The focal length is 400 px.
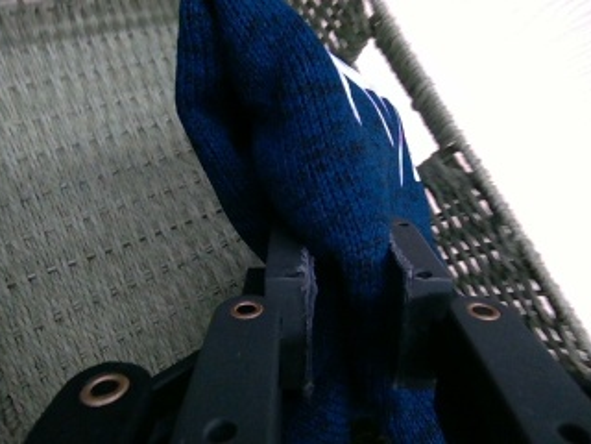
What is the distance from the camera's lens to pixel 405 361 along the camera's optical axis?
81 mm

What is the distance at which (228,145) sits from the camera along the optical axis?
10.1cm

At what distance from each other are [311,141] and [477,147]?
0.336m

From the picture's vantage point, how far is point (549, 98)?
1.394 ft

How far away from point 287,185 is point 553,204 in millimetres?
381

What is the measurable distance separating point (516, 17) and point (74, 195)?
49.5 centimetres

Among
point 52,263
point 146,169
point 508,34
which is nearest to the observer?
point 52,263

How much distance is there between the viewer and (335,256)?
0.282 feet

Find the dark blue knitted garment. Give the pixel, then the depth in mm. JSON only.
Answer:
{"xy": [301, 147], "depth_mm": 85}

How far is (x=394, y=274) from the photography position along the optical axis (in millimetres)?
83

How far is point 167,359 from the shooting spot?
23.8 centimetres

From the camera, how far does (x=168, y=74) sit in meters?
0.301

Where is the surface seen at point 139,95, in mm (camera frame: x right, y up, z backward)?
(-111, 91, -288)

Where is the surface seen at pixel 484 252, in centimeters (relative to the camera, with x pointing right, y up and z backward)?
(10.5, -1.7, -22.0)

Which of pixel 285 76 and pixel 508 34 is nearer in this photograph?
pixel 285 76

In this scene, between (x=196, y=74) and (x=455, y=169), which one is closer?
(x=196, y=74)

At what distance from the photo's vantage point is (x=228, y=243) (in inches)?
10.69
